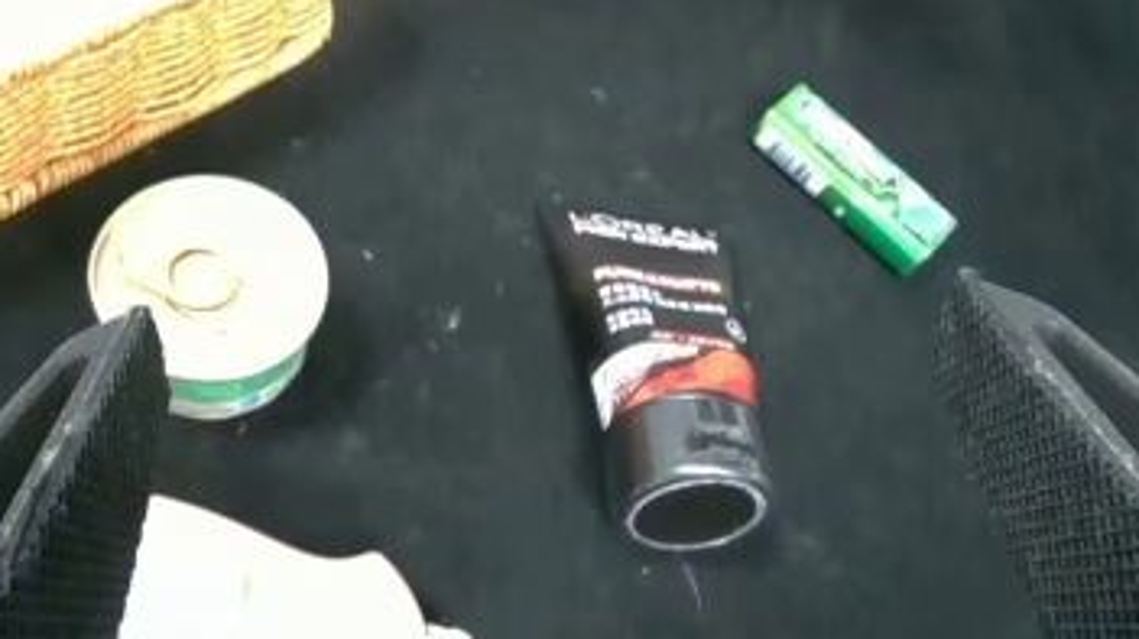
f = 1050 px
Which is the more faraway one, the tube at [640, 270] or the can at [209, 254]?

tube

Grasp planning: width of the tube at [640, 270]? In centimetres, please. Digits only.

4.8

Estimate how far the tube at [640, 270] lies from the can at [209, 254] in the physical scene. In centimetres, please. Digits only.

14.0

